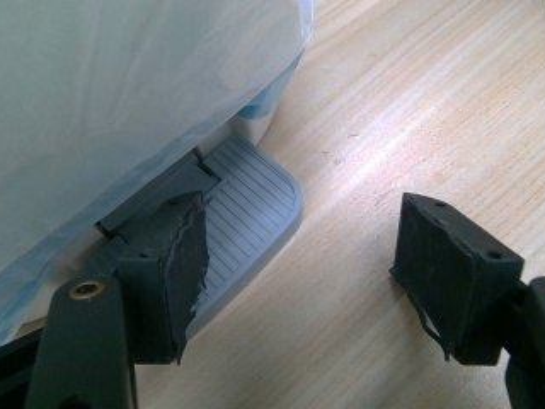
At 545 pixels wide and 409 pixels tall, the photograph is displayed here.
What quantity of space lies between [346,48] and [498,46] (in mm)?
60

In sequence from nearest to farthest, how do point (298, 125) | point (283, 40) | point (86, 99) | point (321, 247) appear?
point (86, 99), point (283, 40), point (321, 247), point (298, 125)

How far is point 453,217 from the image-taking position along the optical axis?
0.256 ft

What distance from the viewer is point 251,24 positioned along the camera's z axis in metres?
0.079

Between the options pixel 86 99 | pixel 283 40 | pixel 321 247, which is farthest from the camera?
pixel 321 247

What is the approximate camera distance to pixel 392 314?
0.336ft

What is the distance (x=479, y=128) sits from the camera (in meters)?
0.128

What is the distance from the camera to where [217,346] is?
107 mm

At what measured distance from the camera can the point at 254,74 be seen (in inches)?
3.53

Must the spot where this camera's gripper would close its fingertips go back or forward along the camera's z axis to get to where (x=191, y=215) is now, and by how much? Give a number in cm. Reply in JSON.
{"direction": "back", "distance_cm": 2.4}

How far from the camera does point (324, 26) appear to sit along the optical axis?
0.175 metres

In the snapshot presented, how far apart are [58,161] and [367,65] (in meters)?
0.128

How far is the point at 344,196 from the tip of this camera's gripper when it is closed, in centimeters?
2.1

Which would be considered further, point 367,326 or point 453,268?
point 367,326

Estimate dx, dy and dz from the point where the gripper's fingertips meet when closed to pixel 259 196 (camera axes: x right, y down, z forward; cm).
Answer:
(-1.4, -1.0, 0.6)

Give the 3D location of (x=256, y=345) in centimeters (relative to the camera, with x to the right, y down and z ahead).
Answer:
(-0.5, 4.0, 10.5)

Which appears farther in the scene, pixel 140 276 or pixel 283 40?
pixel 283 40

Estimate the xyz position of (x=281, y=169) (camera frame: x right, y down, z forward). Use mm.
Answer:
(3, -12, 123)

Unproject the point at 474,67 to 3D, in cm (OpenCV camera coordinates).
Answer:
(7.9, -5.3, 14.3)

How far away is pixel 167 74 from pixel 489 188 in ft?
0.331

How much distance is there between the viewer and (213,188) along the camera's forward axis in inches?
4.91

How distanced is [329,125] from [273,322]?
0.077 meters

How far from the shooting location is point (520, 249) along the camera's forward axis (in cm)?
10.5

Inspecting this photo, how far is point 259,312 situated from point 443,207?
0.059 metres

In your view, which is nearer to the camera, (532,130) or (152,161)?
(152,161)

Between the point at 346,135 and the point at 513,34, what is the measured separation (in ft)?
0.271

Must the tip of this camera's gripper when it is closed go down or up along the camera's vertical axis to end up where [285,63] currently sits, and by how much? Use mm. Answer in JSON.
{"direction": "up", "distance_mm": 44}
